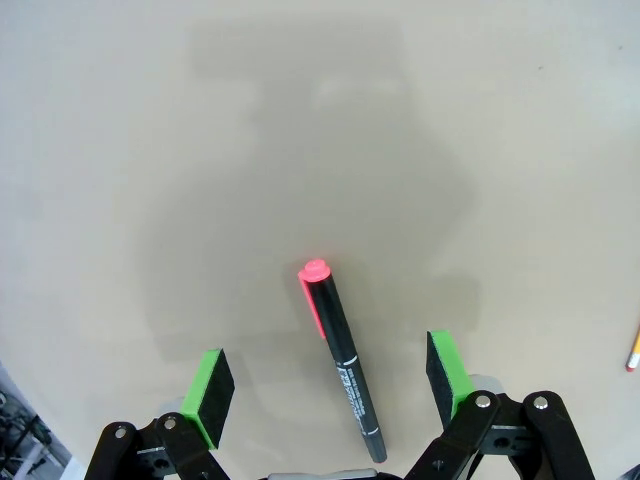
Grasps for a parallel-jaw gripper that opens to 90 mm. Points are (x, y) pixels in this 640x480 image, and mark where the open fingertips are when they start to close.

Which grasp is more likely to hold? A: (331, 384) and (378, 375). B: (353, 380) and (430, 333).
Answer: A

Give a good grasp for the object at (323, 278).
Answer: [[323, 388], [388, 373]]

